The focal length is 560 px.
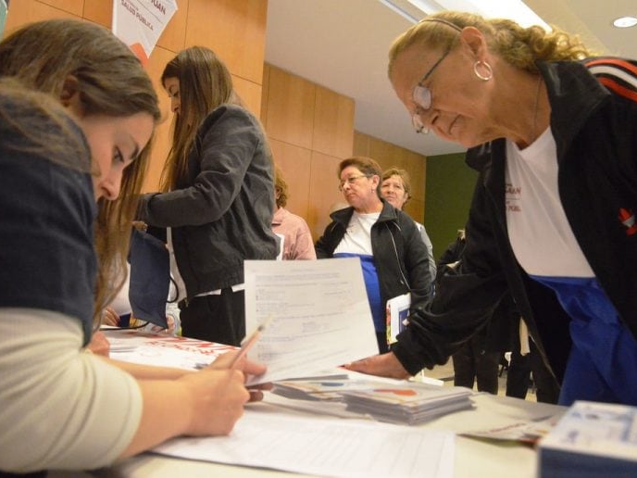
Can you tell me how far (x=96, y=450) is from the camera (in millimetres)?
497

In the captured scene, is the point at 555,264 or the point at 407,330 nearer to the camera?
the point at 555,264

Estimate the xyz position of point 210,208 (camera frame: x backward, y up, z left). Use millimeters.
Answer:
(-1368, 74, 264)

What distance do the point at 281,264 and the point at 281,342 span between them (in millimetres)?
121

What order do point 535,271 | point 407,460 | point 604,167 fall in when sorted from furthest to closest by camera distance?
point 535,271 → point 604,167 → point 407,460

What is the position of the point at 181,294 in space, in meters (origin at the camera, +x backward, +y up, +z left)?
(-1.46, -0.14, 0.36)

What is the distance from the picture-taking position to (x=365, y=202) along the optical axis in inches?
128

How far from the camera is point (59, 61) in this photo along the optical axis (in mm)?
637

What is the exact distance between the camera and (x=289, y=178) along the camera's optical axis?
5.50 meters

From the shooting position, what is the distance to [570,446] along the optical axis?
363mm

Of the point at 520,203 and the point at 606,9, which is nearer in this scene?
the point at 520,203

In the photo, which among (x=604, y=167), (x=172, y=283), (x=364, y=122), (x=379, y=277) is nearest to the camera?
(x=604, y=167)

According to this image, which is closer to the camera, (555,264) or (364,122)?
(555,264)

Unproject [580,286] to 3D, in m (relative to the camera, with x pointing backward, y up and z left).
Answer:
(-0.94, -0.08, -0.45)

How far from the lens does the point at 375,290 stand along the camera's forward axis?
9.61 ft

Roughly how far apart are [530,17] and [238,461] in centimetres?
488

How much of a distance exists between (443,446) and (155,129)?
58cm

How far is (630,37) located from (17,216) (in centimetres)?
507

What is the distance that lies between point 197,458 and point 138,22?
112 inches

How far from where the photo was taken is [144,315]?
149 cm

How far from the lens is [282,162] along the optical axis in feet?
18.1

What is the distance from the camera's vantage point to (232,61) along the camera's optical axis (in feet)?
11.6

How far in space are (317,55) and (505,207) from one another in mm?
4380
